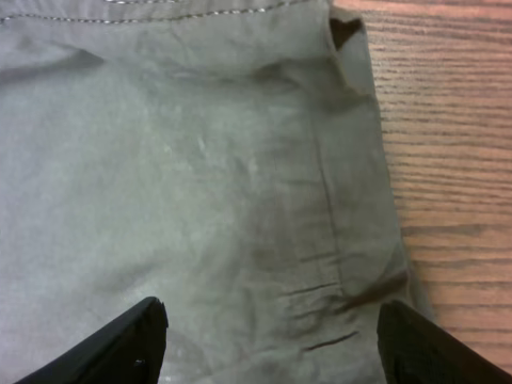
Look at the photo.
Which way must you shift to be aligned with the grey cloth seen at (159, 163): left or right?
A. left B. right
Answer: A.
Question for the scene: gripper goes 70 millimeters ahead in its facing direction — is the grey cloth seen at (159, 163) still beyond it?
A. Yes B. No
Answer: A.
